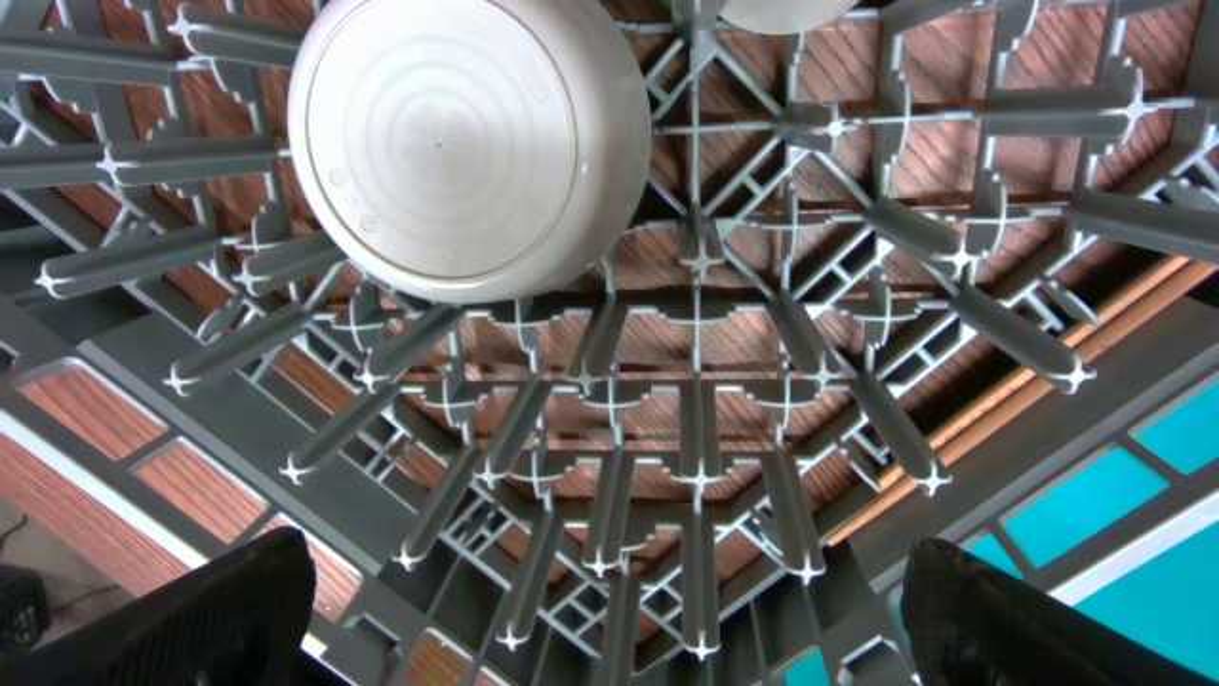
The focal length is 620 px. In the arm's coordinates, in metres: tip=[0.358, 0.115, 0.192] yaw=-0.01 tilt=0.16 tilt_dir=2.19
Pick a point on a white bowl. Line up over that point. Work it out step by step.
White bowl: at (471, 117)
Going straight down, the gripper lands at: (650, 283)
Offset right in the picture ≈ -0.050 m
Offset up in the picture ≈ 0.067 m
Picture right, in the arm's axes = (cos(yaw), sin(yaw)) = (cos(-0.01), sin(-0.01)) = (1.000, -0.010)
Picture up, in the arm's axes = (-sin(yaw), cos(yaw)) = (0.010, 1.000)
Move = offset right × picture right + offset up × picture up = -0.050 × (1.000, -0.010) + 0.067 × (0.010, 1.000) = (-0.049, 0.068) m
Goal = tip + move = (0.358, 0.115) + (-0.049, 0.068) = (0.309, 0.183) m
Length of the move = √((-0.049)² + 0.068²) = 0.084 m
Already lined up (within 0.02 m)? 0.084 ≥ 0.02, so no
